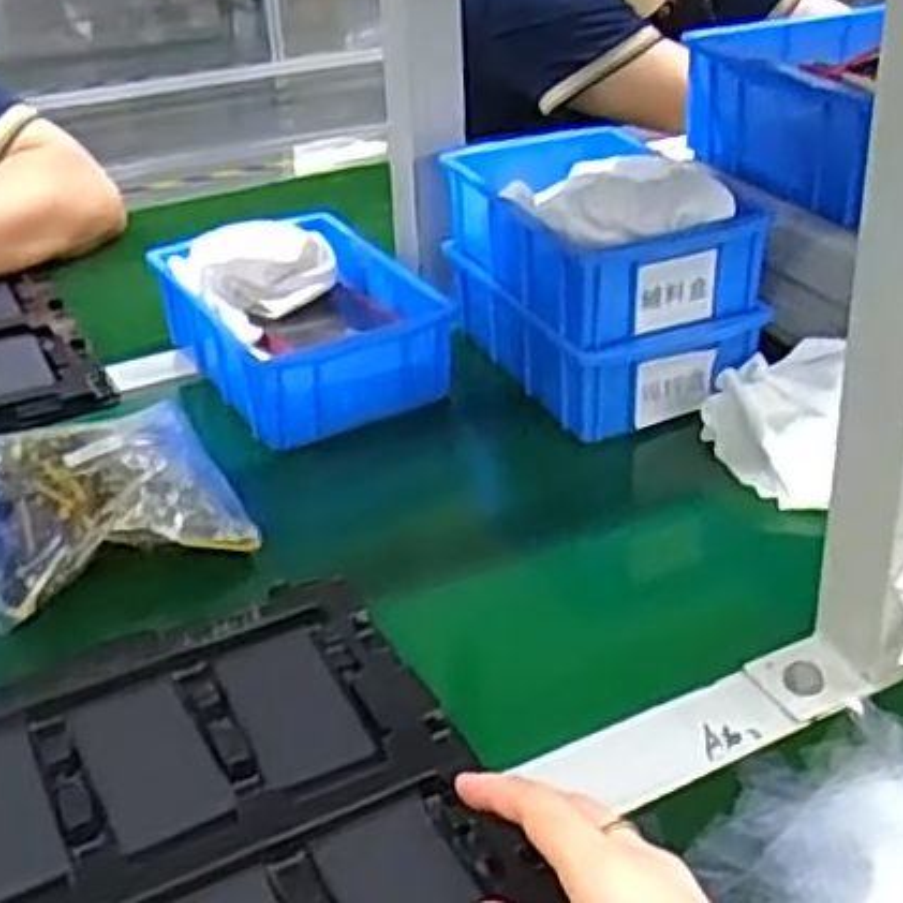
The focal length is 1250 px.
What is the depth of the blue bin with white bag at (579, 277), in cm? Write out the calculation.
Edge pixels: (450, 229), (768, 229)
Physical size ≈ 20.8 cm
Size in the image = 768 − 450 = 318 px
Distance from the camera = focal length × physical size / size in the image = 1250 × 20.8 / 318 = 81.8 cm
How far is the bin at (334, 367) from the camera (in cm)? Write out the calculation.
Edge pixels: (199, 371), (442, 292)
Physical size ≈ 17.0 cm
Size in the image = √((442 − 199)² + (371 − 292)²) = 256 px
Distance from the camera = focal length × physical size / size in the image = 1250 × 17.0 / 256 = 83.0 cm
